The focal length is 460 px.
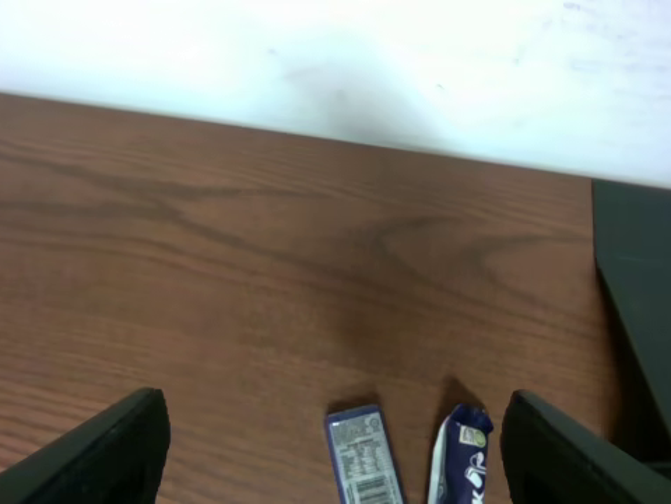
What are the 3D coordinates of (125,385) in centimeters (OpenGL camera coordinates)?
(-15.8, -10.0, -33.7)

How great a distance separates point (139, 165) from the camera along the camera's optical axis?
16.83 inches

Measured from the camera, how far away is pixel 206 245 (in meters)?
0.389

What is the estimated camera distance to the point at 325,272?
0.376 meters

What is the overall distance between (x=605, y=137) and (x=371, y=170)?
0.216 meters

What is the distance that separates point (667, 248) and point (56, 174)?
21.58 inches

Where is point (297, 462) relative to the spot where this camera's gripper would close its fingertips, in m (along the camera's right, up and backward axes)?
(-0.025, -0.112, -0.218)

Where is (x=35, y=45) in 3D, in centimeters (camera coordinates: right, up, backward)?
(-30.5, 20.9, -45.4)

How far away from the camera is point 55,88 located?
0.500 m

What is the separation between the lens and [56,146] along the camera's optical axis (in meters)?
0.440

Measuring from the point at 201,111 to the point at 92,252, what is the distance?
192mm

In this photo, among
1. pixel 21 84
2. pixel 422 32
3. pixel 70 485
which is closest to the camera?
pixel 70 485

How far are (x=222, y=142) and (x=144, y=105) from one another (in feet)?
0.417

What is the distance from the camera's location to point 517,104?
40.1 cm

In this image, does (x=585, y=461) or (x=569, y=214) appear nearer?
(x=585, y=461)

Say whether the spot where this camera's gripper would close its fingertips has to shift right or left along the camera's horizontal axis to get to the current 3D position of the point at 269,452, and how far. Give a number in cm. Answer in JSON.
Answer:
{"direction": "left", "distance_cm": 4.5}

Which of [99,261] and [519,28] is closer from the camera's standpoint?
[519,28]

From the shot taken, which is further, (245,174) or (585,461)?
(245,174)

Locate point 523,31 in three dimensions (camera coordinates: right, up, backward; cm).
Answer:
(14.3, 16.7, -34.4)

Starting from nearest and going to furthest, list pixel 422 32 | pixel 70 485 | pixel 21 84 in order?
pixel 70 485
pixel 422 32
pixel 21 84

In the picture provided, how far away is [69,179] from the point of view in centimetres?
42.2

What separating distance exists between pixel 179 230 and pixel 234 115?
15.6 centimetres

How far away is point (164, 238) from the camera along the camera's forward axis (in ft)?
1.287

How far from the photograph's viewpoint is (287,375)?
0.339 metres

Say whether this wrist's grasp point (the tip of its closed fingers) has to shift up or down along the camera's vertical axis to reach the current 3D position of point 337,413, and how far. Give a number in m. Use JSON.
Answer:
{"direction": "down", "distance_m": 0.075}

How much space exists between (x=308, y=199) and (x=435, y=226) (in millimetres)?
114

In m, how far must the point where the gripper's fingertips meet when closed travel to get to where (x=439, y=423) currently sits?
0.255
